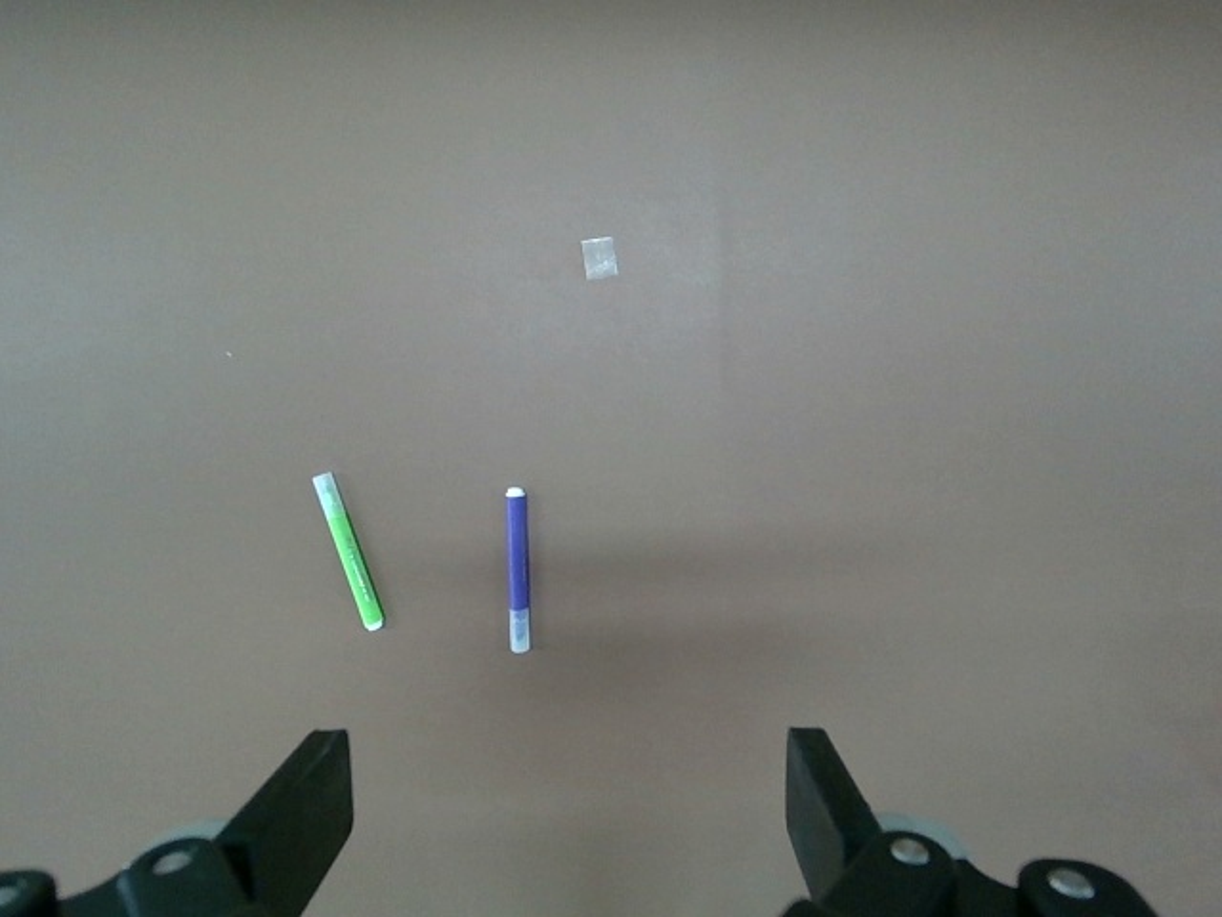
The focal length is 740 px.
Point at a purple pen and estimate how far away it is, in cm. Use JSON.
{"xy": [516, 570], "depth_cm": 58.9}
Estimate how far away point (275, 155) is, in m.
0.555
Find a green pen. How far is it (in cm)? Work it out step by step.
Location: (350, 554)
Edges: (322, 475), (377, 629)
Size in the image = sqrt((377 - 322)^2 + (629 - 475)^2) = 164 px
Real size ≈ 13.2 cm
Distance from the camera = focal length * real size / size in the image = 740 * 13.2 / 164 = 59.6 cm
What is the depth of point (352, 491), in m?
0.589
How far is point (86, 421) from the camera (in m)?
0.590
